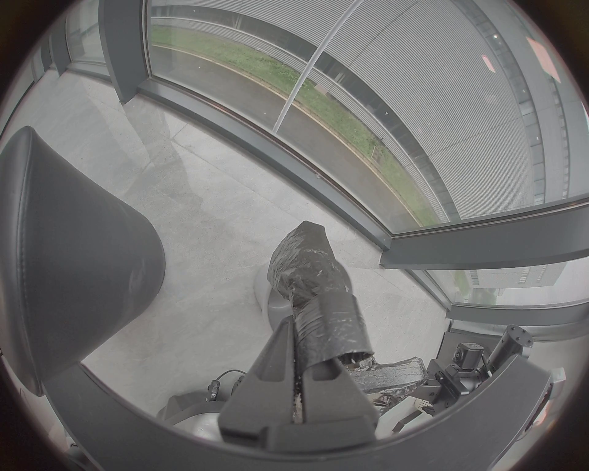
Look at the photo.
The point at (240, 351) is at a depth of 454mm.
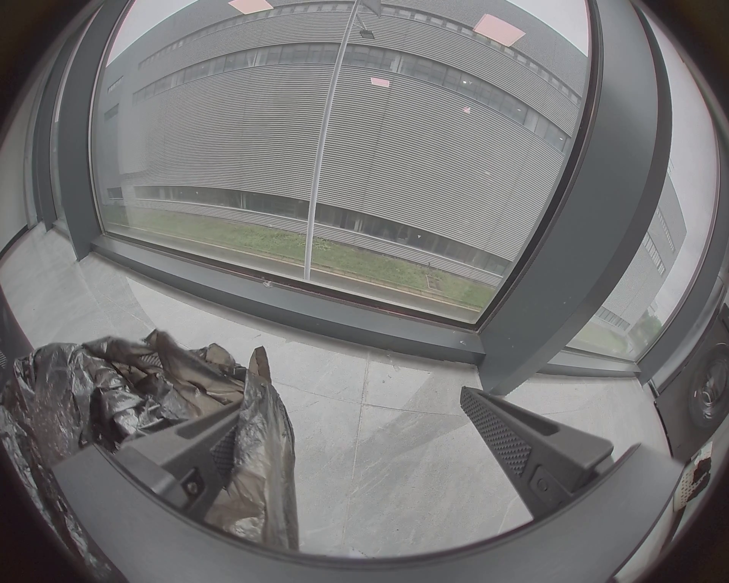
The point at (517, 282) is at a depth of 329mm.
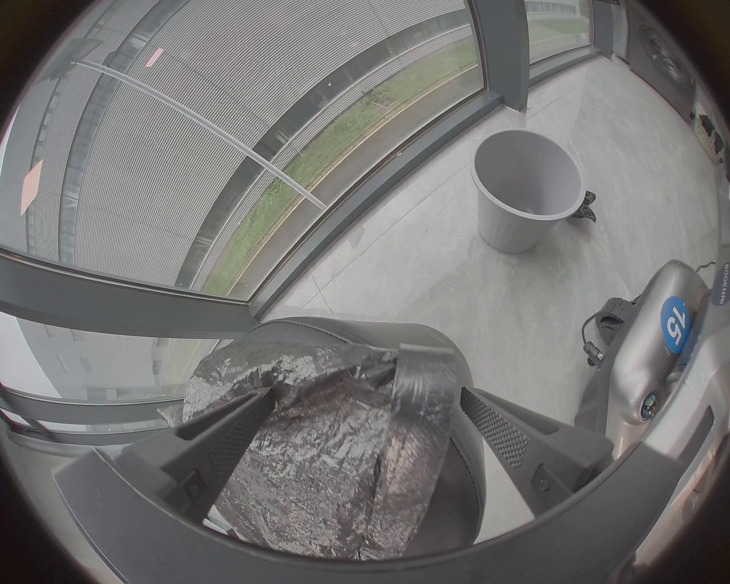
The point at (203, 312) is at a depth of 610mm.
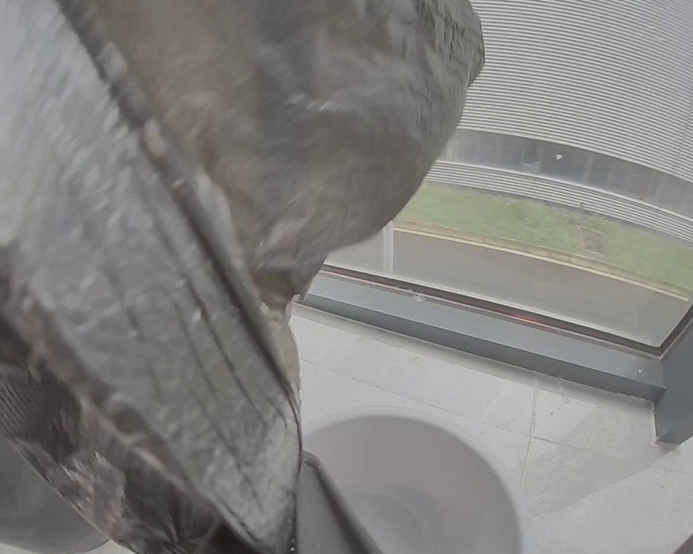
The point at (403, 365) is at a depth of 535mm.
